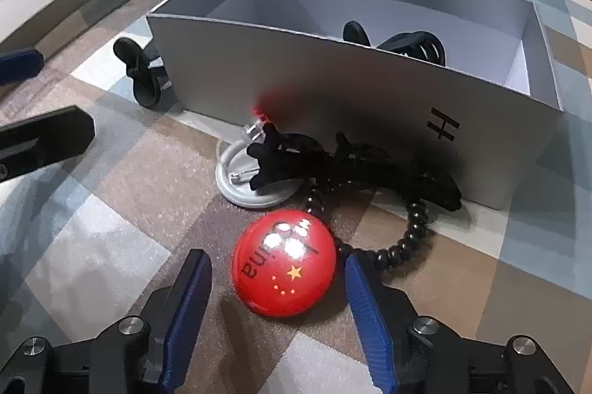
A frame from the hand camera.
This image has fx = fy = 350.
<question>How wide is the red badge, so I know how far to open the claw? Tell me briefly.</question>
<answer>Measured across, the red badge comes to 3.9cm.</answer>
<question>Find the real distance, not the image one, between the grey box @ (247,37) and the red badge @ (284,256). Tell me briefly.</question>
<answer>distance from the grey box @ (247,37) to the red badge @ (284,256) is roughly 8.7cm</answer>
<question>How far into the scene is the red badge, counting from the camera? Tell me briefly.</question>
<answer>The distance from the camera to the red badge is 12.2cm.</answer>
